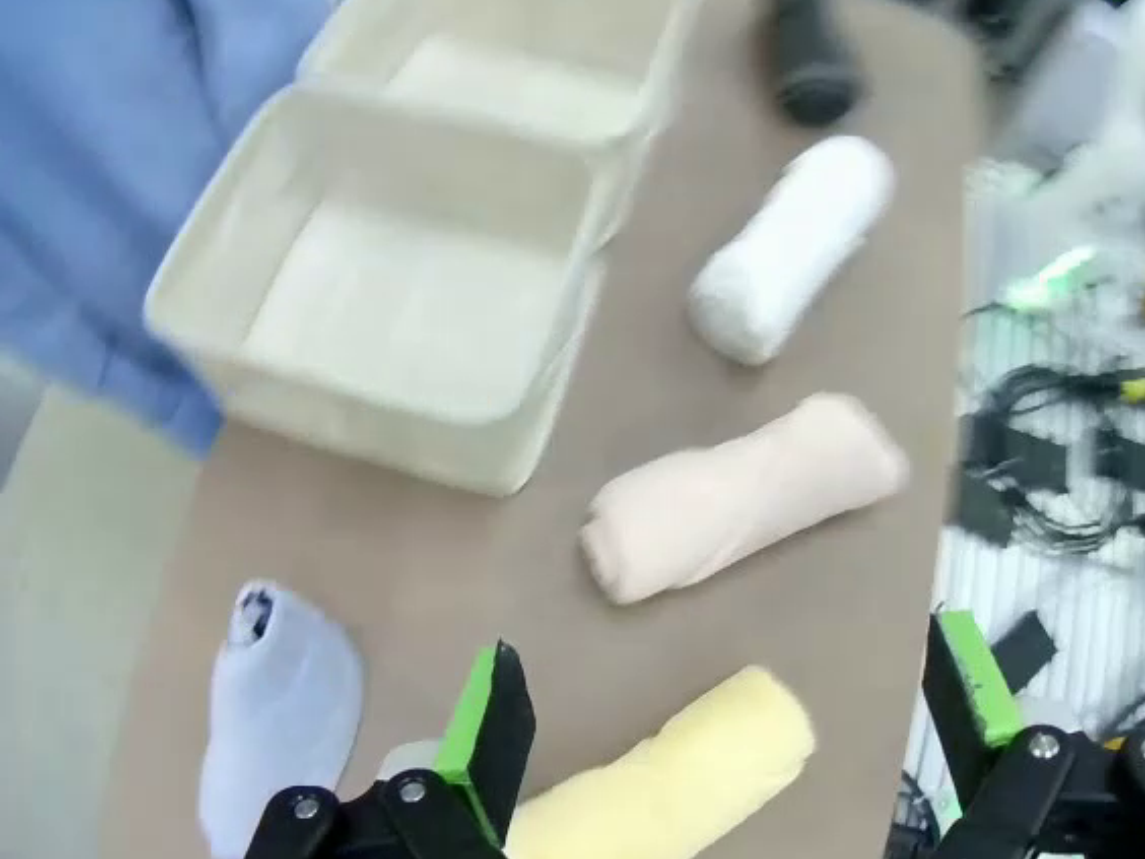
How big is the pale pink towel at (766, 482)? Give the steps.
Actual span ≈ 23.4 cm
Opposite edges: (589, 558), (884, 432)
Span in pixels = √((884 − 589)² + (558 − 432)²) = 321 px
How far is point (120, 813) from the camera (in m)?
0.41
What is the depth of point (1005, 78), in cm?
214.7
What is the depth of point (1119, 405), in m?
0.81
